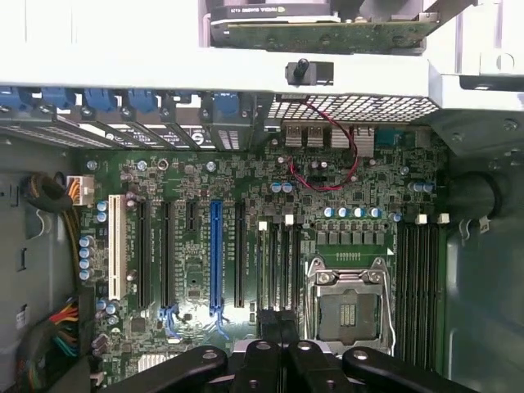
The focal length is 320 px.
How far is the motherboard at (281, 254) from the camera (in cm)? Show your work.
Real span ≈ 31.2 cm
Edge pixels: (82, 268), (441, 244)
Apparent span = √((441 − 82)² + (268 − 244)²) = 360 px
Depth = focal length × real span / apparent span = 320 × 31.2 / 360 = 27.7 cm
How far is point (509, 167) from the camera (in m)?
0.224
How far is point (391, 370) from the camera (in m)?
0.092
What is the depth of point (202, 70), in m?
0.128
